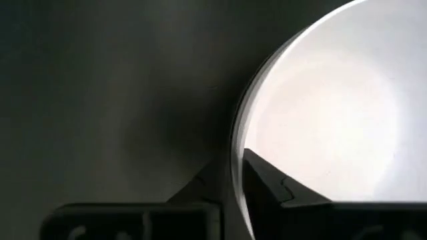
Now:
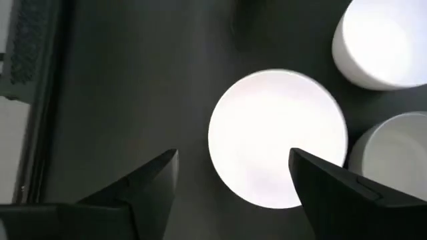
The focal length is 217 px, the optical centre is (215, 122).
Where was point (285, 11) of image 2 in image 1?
out of view
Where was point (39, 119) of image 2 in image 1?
out of view
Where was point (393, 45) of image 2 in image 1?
out of view
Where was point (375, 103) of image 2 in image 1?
out of view
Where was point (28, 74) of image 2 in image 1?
out of view
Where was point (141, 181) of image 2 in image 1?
on the gripper
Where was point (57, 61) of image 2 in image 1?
out of view
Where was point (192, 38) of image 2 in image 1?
out of view
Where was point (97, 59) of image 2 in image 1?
out of view
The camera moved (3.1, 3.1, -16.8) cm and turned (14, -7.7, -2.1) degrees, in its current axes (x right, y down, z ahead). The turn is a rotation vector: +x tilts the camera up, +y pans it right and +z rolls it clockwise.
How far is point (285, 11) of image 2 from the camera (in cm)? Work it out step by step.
Same point in image 1: out of view, so can't triangulate
Depth ≈ 37.2 cm
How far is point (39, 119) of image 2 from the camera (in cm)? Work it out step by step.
Same point in image 1: out of view, so can't triangulate
Depth ≈ 31.9 cm
